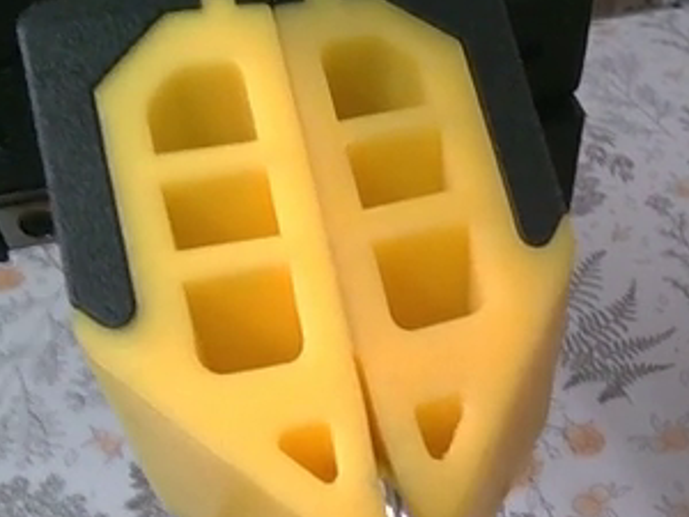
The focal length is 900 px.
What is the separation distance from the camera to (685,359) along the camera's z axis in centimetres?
44.5

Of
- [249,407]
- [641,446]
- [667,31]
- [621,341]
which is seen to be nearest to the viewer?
[249,407]

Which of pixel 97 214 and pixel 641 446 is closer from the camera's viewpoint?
pixel 97 214

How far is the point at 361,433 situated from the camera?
85 millimetres

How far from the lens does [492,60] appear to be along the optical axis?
10.2cm

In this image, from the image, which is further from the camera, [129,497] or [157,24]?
[129,497]

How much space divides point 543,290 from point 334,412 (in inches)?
0.99

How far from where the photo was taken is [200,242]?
0.325ft

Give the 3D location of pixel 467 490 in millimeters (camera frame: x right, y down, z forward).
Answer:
(12, 22, 84)

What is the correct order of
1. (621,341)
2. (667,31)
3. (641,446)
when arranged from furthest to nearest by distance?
(667,31)
(621,341)
(641,446)

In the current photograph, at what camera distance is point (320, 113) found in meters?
0.098

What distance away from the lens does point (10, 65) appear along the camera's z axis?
0.425ft

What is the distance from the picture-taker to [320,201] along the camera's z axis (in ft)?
0.311

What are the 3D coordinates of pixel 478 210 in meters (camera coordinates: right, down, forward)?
(0.014, -0.005, 0.095)

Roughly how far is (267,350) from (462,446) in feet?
0.080

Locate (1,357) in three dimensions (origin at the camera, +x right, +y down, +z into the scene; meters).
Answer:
(-0.172, 0.052, 0.488)

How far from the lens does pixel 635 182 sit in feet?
1.869

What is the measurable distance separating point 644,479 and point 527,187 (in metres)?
0.335

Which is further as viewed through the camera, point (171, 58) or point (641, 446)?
point (641, 446)

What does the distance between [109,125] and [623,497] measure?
1.125 ft

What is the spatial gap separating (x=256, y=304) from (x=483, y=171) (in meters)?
0.028

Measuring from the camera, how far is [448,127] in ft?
0.323

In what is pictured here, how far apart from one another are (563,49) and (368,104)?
0.180 ft
